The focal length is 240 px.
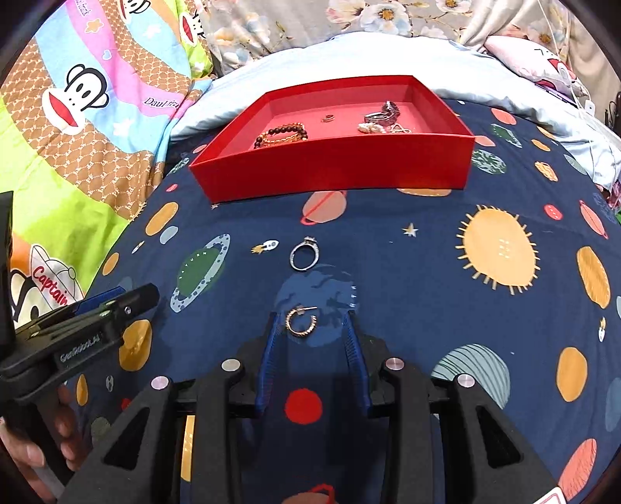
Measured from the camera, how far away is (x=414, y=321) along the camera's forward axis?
121mm

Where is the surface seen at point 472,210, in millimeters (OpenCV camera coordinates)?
(123, -39, 152)

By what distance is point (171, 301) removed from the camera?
168 millimetres

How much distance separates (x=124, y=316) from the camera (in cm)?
11.7

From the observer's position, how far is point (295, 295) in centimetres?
14.8

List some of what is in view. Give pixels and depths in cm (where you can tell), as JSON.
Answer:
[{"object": "gold hoop earring", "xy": [301, 322]}, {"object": "white cable", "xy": [576, 101]}, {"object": "light blue pillow", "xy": [322, 62], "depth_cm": 49.3}, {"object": "small ring", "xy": [329, 118]}, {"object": "red tray", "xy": [334, 175], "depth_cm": 18.2}, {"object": "silver ring", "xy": [306, 254]}]

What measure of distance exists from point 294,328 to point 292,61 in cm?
90.4

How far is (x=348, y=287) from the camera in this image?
14.3cm

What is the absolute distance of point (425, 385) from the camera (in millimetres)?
64

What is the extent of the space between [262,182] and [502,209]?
205 mm

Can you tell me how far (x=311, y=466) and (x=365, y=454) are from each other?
27 mm

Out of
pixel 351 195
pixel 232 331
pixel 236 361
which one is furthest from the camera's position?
pixel 351 195

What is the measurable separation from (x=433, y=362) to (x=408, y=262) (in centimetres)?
6.4

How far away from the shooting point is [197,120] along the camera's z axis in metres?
0.378

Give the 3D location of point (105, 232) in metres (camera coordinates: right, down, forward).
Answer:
(-0.348, -0.048, 0.293)

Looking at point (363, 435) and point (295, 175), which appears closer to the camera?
point (363, 435)

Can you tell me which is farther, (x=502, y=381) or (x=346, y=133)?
(x=346, y=133)

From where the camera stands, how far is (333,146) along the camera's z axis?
0.159m
